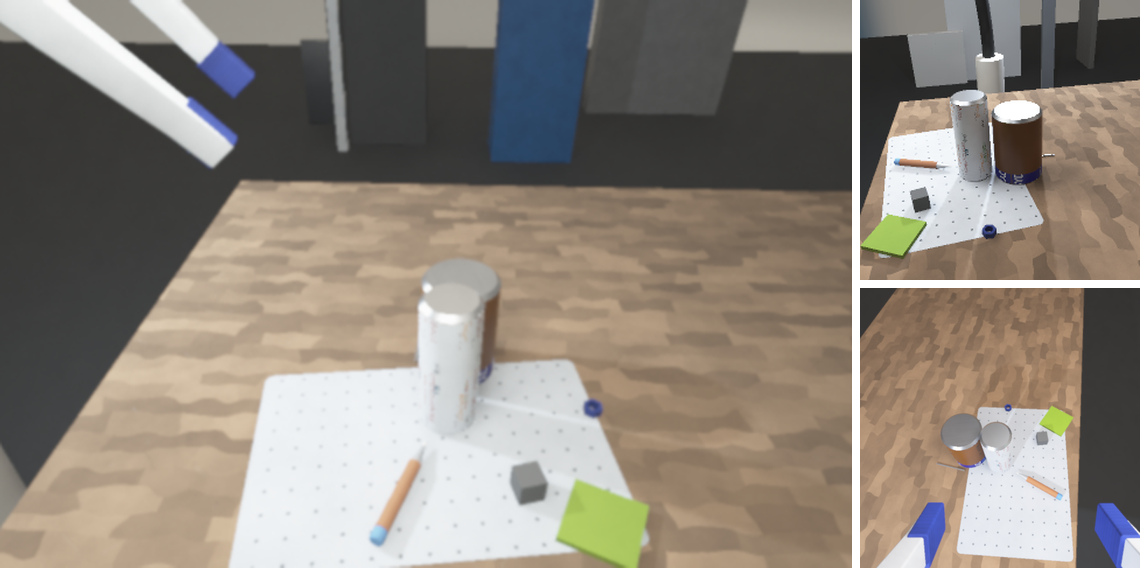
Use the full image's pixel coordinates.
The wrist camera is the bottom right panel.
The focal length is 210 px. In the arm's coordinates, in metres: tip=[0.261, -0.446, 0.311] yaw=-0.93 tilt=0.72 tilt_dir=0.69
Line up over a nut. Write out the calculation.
Nut: at (1008, 405)
Going straight down, the gripper lands at: (1016, 532)
Offset right in the picture ≈ -0.017 m
Offset up in the picture ≈ 0.278 m
Picture right, in the arm's axes = (cos(yaw), sin(yaw)) = (cos(-0.93), sin(-0.93)) = (0.598, -0.802)
Picture up, in the arm's axes = (-sin(yaw), cos(yaw)) = (0.802, 0.598)
Move = offset right × picture right + offset up × picture up = -0.017 × (0.598, -0.802) + 0.278 × (0.802, 0.598) = (0.213, 0.180) m
Goal = tip + move = (0.261, -0.446) + (0.213, 0.180) = (0.474, -0.266) m
Distance to move = √(0.213² + 0.180²) = 0.279 m
Lined up already (within 0.02 m)? 0.279 ≥ 0.02, so no
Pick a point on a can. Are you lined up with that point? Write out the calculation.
Can: at (998, 446)
Going straight down, the gripper lands at: (1016, 532)
Offset right in the picture ≈ -0.029 m
Offset up in the picture ≈ 0.118 m
Picture right, in the arm's axes = (cos(yaw), sin(yaw)) = (cos(-0.93), sin(-0.93)) = (0.598, -0.802)
Picture up, in the arm's axes = (-sin(yaw), cos(yaw)) = (0.802, 0.598)
Move = offset right × picture right + offset up × picture up = -0.029 × (0.598, -0.802) + 0.118 × (0.802, 0.598) = (0.077, 0.094) m
Goal = tip + move = (0.261, -0.446) + (0.077, 0.094) = (0.338, -0.352) m
Distance to move = √(0.077² + 0.094²) = 0.122 m
Lined up (within 0.02 m)? 0.122 ≥ 0.02, so no
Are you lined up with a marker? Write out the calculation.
Marker: at (1041, 486)
Going straight down, the gripper lands at: (1016, 532)
Offset right in the picture ≈ 0.050 m
Offset up in the picture ≈ 0.082 m
Picture right, in the arm's axes = (cos(yaw), sin(yaw)) = (cos(-0.93), sin(-0.93)) = (0.598, -0.802)
Picture up, in the arm's axes = (-sin(yaw), cos(yaw)) = (0.802, 0.598)
Move = offset right × picture right + offset up × picture up = 0.050 × (0.598, -0.802) + 0.082 × (0.802, 0.598) = (0.096, 0.009) m
Goal = tip + move = (0.261, -0.446) + (0.096, 0.009) = (0.357, -0.437) m
Distance to move = √(0.096² + 0.009²) = 0.096 m
Lined up (within 0.02 m)? 0.096 ≥ 0.02, so no
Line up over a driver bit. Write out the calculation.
Driver bit: at (950, 467)
Going straight down, the gripper lands at: (1016, 532)
Offset right in the picture ≈ -0.140 m
Offset up in the picture ≈ 0.125 m
Picture right, in the arm's axes = (cos(yaw), sin(yaw)) = (cos(-0.93), sin(-0.93)) = (0.598, -0.802)
Picture up, in the arm's axes = (-sin(yaw), cos(yaw)) = (0.802, 0.598)
Move = offset right × picture right + offset up × picture up = -0.140 × (0.598, -0.802) + 0.125 × (0.802, 0.598) = (0.017, 0.187) m
Goal = tip + move = (0.261, -0.446) + (0.017, 0.187) = (0.278, -0.259) m
Distance to move = √(0.017² + 0.187²) = 0.188 m
Lined up already (within 0.02 m)? 0.188 ≥ 0.02, so no
